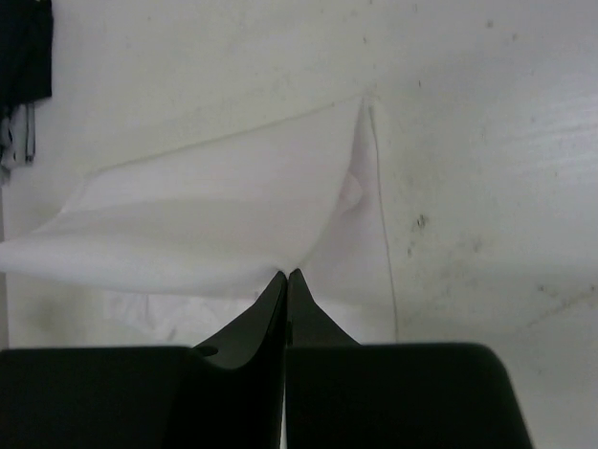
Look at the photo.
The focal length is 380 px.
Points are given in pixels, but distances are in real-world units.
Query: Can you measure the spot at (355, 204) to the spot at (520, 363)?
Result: Best guess: 0.124 metres.
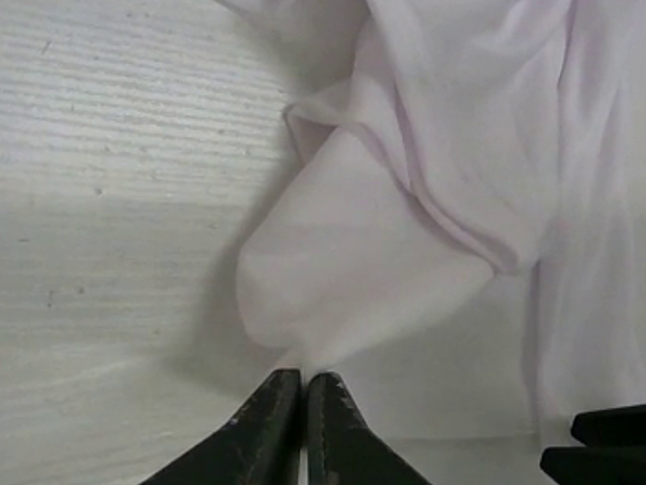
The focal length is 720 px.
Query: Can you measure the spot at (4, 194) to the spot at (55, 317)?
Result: Best guess: 0.035 metres.
